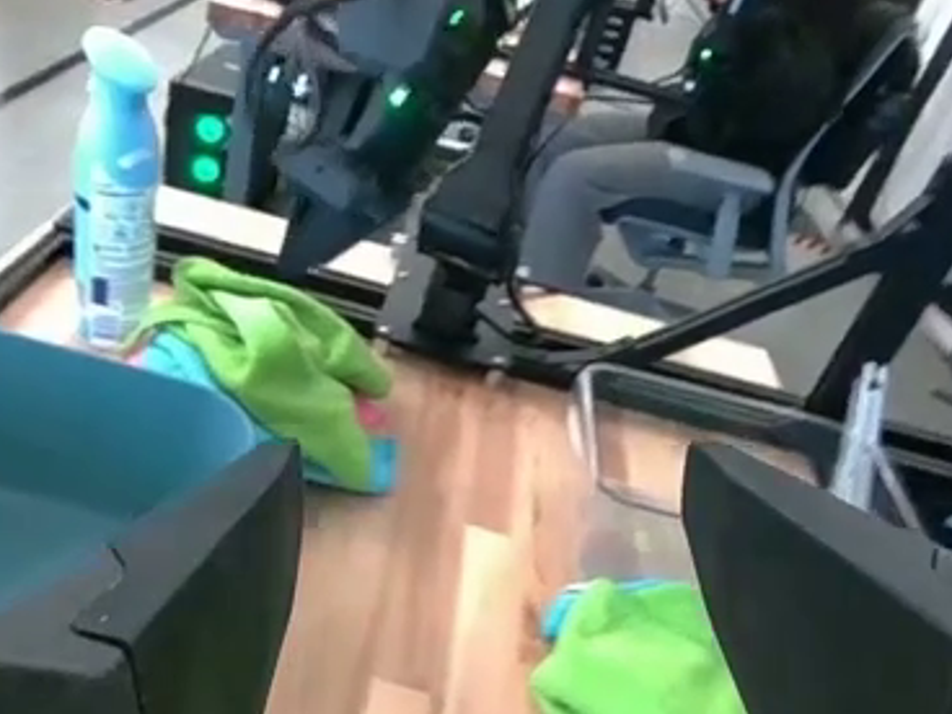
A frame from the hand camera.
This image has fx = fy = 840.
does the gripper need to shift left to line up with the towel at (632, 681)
nope
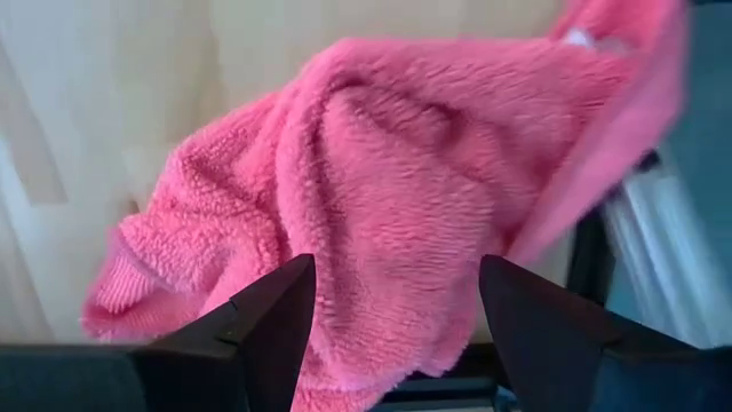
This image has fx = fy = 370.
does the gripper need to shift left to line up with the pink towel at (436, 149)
nope
